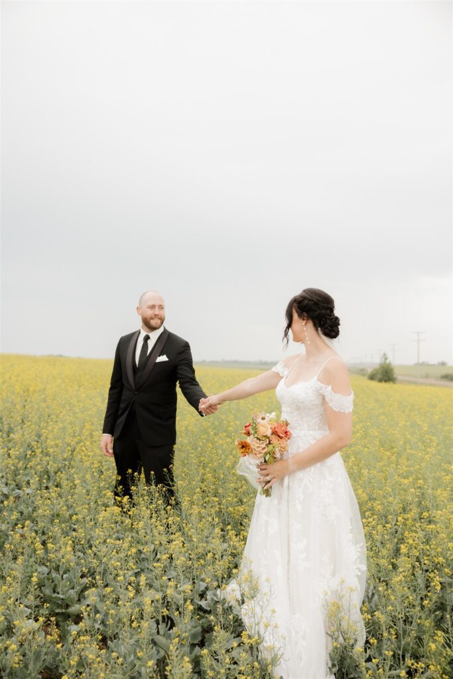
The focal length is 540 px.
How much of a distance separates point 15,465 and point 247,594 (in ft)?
17.7

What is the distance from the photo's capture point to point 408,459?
833 centimetres

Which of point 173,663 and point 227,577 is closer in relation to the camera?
point 173,663

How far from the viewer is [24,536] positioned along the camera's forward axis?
6.12m

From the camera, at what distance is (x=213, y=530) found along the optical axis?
5180 millimetres

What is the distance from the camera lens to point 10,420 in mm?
10047

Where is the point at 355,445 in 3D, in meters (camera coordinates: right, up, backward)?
(1.98, -1.64, -8.40)

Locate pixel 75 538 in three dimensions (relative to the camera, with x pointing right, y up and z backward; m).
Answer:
(-1.51, -1.99, -5.45)

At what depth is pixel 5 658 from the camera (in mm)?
3475

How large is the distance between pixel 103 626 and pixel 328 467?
2.19 m

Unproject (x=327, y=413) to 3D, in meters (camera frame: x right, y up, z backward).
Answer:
(0.66, -0.49, -3.58)

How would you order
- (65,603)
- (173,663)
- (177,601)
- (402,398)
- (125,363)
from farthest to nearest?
(402,398)
(125,363)
(65,603)
(177,601)
(173,663)

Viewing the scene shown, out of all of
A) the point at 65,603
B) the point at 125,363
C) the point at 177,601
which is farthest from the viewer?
the point at 125,363

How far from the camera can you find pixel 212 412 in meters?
5.32

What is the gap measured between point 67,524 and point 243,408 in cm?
611

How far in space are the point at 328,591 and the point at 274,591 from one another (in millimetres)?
380

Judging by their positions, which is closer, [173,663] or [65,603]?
[173,663]

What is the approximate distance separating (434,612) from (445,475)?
2.34 metres

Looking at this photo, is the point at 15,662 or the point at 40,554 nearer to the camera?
the point at 15,662

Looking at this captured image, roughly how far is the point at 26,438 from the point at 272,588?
5909 millimetres

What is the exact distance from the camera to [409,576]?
14.2 ft

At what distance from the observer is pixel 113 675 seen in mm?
3154

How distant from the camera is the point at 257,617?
3.83 metres
